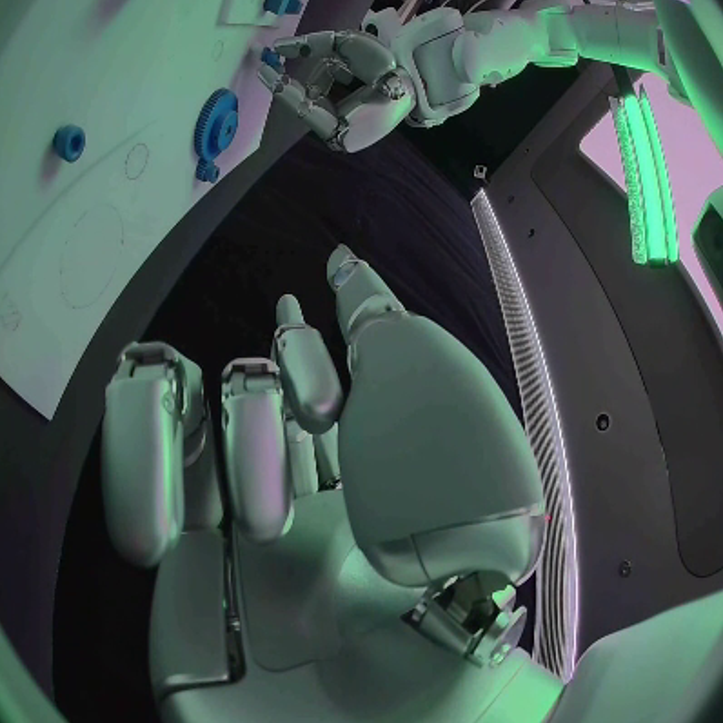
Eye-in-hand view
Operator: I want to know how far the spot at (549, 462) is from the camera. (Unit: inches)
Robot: roughly 48.1 in
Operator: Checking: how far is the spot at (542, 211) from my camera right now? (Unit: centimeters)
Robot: roughly 172.0 cm
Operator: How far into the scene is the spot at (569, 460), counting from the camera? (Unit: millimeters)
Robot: roughly 1114 mm
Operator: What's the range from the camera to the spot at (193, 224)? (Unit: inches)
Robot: roughly 10.5 in
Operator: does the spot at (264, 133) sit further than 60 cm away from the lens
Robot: no
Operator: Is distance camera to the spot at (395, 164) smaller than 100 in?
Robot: yes
